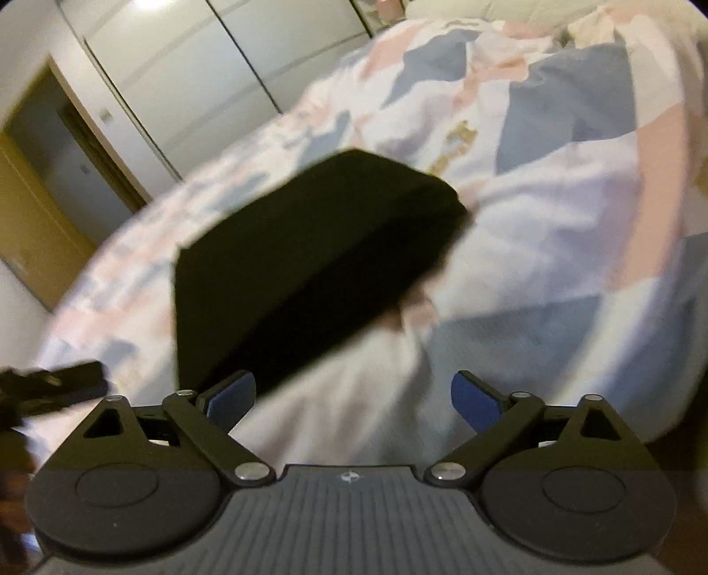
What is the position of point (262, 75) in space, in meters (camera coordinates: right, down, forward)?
(-0.593, -1.487, 1.755)

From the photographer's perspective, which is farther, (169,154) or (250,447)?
(169,154)

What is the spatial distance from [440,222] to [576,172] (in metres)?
0.108

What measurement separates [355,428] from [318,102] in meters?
0.967

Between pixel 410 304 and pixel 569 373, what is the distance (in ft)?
0.405

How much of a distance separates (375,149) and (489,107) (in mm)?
161

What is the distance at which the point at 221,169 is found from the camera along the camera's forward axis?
1001 mm

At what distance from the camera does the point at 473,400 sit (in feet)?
0.346

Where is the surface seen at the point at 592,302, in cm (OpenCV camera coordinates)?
(16.4, 0.1, 18.2)

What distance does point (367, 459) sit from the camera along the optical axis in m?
0.206

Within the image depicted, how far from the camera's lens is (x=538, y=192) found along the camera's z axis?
0.630 ft

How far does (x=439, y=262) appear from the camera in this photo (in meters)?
0.225

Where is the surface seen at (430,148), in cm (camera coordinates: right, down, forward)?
(8.3, -16.0, 31.5)

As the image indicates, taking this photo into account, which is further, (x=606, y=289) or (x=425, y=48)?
(x=425, y=48)

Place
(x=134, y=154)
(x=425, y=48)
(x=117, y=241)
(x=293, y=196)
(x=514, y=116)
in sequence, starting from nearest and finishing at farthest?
(x=514, y=116), (x=293, y=196), (x=425, y=48), (x=117, y=241), (x=134, y=154)

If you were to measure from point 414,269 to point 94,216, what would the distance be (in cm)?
405.5

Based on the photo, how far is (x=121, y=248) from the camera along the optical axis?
1.057 m

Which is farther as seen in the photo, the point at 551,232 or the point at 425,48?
the point at 425,48

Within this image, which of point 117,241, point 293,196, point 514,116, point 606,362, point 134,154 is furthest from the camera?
point 134,154

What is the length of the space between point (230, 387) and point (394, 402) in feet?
0.413

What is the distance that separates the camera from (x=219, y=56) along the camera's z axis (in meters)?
1.600

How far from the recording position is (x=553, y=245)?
7.23 inches

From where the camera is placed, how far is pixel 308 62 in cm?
176.1
